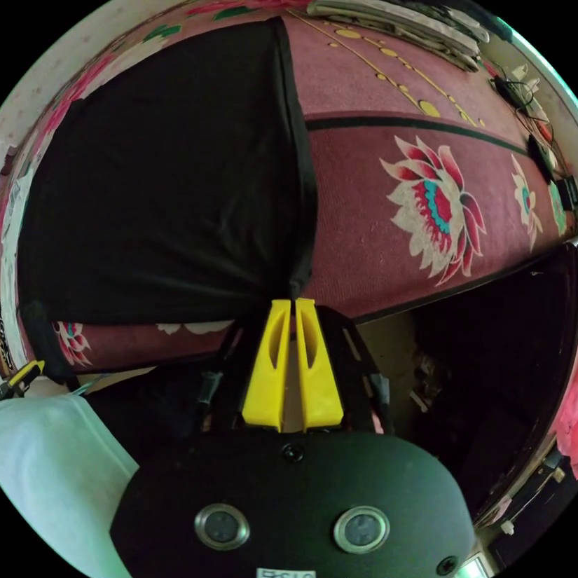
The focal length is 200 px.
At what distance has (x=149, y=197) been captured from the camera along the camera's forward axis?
0.187 m

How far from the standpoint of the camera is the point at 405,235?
18.5cm

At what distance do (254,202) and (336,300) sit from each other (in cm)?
12.9

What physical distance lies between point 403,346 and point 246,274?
3.476 ft

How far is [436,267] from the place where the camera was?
0.189 metres

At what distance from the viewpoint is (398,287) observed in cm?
19.7

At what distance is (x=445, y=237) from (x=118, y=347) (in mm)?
452

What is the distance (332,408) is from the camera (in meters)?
0.059

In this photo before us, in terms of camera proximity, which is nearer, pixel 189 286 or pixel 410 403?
pixel 189 286

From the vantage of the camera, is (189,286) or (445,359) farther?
(445,359)

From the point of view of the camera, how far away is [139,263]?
0.193 m

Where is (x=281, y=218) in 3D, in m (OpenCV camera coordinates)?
(-0.008, -0.069, 0.186)

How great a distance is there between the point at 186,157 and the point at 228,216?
0.098 m

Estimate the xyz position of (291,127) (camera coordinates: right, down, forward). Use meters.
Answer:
(0.002, -0.175, 0.172)

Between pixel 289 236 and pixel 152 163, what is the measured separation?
20.3cm

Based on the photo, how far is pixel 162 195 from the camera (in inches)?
7.35

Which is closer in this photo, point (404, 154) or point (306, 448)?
point (306, 448)

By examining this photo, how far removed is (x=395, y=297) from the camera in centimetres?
20.2

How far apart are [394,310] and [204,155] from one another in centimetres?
28.2

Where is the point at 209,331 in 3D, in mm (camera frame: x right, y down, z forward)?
(-89, 46, 207)

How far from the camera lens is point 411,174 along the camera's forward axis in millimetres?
178

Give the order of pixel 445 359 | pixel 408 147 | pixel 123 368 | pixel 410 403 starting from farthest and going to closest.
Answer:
1. pixel 410 403
2. pixel 445 359
3. pixel 123 368
4. pixel 408 147

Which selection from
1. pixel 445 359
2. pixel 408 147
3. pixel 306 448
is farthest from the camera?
pixel 445 359
